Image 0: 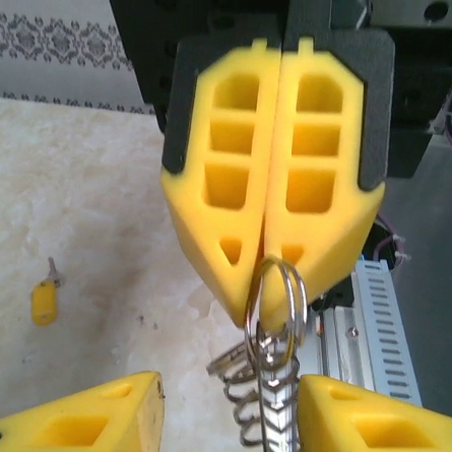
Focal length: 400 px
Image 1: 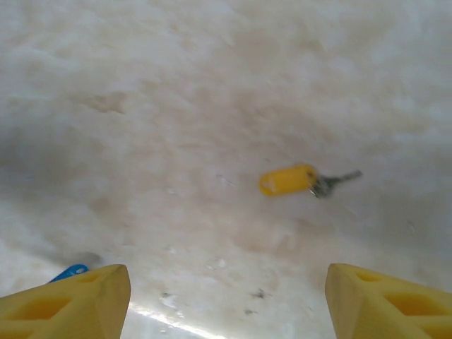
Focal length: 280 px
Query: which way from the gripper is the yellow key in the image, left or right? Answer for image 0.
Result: left
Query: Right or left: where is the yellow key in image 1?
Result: right
